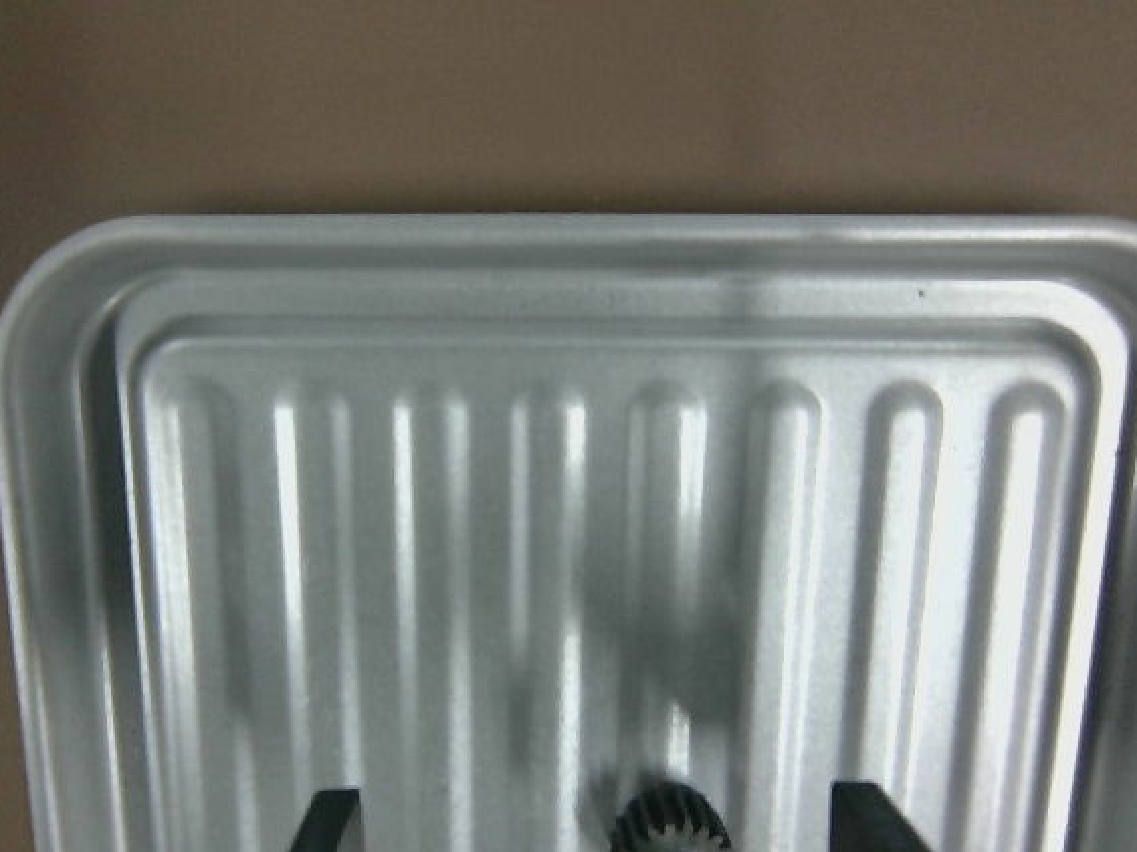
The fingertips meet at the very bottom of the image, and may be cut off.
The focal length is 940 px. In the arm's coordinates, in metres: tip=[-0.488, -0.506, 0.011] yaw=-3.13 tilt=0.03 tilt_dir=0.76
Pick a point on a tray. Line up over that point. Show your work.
Tray: at (485, 519)
Going straight down, the gripper lands at: (588, 786)
Offset right in the image: about -0.017 m
Offset up in the image: about 0.051 m
Image right, in the arm's axes = (cos(yaw), sin(yaw)) = (cos(-3.13), sin(-3.13)) = (-1.000, -0.012)
Image up, in the arm's axes = (-sin(yaw), cos(yaw)) = (0.012, -1.000)
Move = offset right * image right + offset up * image up = -0.017 * (-1.000, -0.012) + 0.051 * (0.012, -1.000) = (0.018, -0.051) m
Goal = tip + move = (-0.488, -0.506) + (0.018, -0.051) = (-0.470, -0.557) m
Length of the move = sqrt(0.018^2 + (-0.051)^2) = 0.054 m
Lined up already (within 0.02 m)? 0.054 >= 0.02, so no
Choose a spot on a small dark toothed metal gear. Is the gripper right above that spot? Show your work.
Small dark toothed metal gear: at (669, 842)
Going straight down, the gripper lands at: (588, 786)
Offset right in the image: about 0.014 m
Offset up in the image: about -0.005 m
Image right, in the arm's axes = (cos(yaw), sin(yaw)) = (cos(-3.13), sin(-3.13)) = (-1.000, -0.012)
Image up, in the arm's axes = (-sin(yaw), cos(yaw)) = (0.012, -1.000)
Move = offset right * image right + offset up * image up = 0.014 * (-1.000, -0.012) + (-0.005) * (0.012, -1.000) = (-0.014, 0.005) m
Goal = tip + move = (-0.488, -0.506) + (-0.014, 0.005) = (-0.502, -0.501) m
Length of the move = sqrt((-0.014)^2 + 0.005^2) = 0.015 m
Lined up (within 0.02 m)? 0.015 < 0.02, so yes
